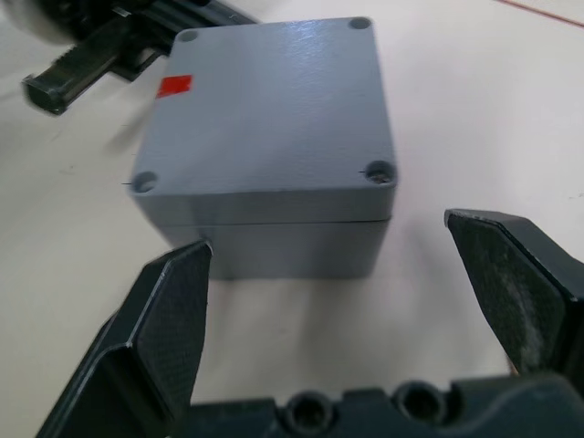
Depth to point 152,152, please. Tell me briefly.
In this image, the depth of point 152,152 is roughly 9.6 cm.

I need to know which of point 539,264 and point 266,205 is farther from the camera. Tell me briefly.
For point 539,264 versus point 266,205, the deeper object is point 266,205.

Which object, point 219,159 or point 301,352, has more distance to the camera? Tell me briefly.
Given point 219,159 and point 301,352, the farther one from the lens is point 301,352.

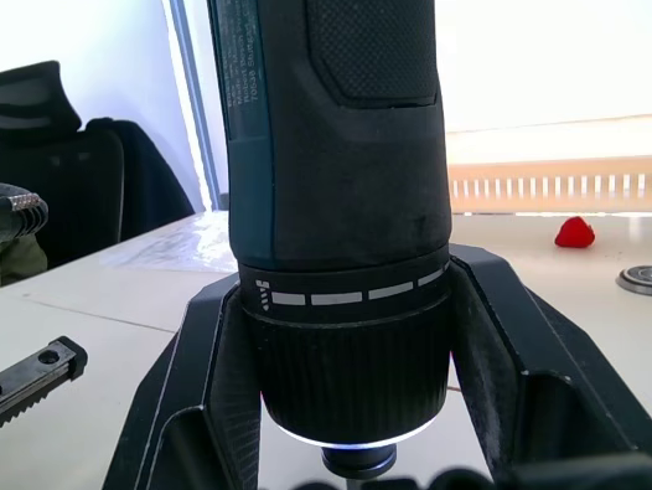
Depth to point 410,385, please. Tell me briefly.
In this image, the depth of point 410,385 is roughly 8.2 cm.

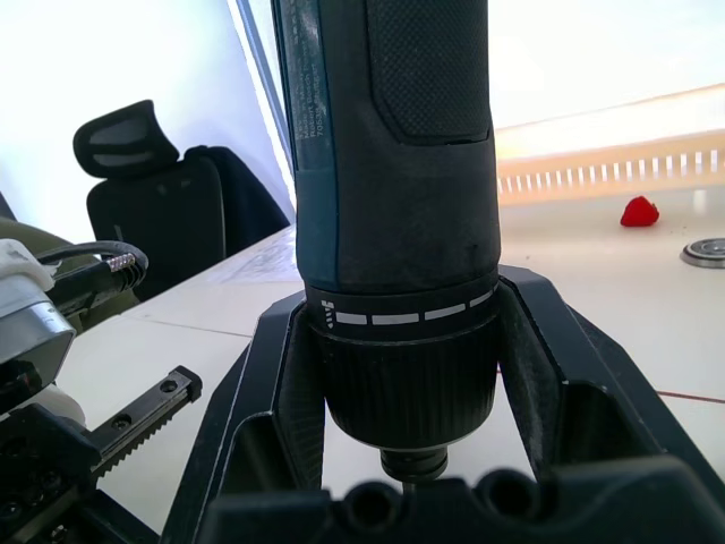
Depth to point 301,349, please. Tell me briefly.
In this image, the depth of point 301,349 is roughly 7.7 cm.

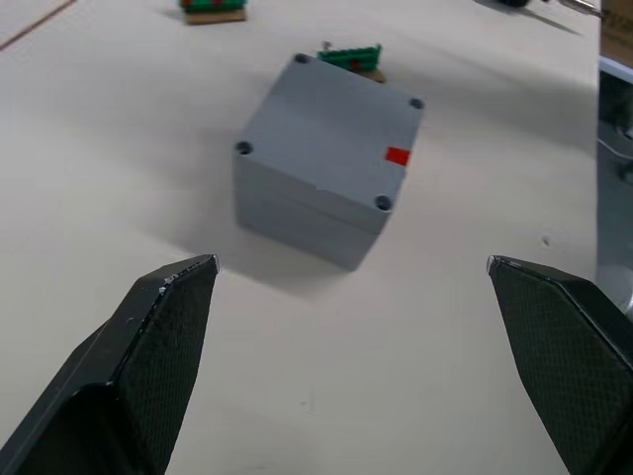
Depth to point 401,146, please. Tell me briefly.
In this image, the depth of point 401,146 is roughly 18.0 cm.

